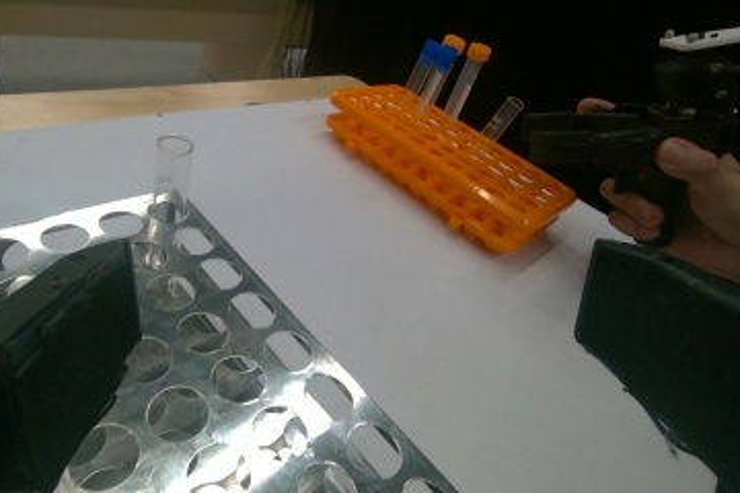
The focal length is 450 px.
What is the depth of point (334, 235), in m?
0.360
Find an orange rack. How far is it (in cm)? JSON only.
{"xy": [500, 200], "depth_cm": 37.5}
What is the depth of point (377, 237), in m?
0.374
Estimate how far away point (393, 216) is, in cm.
40.6
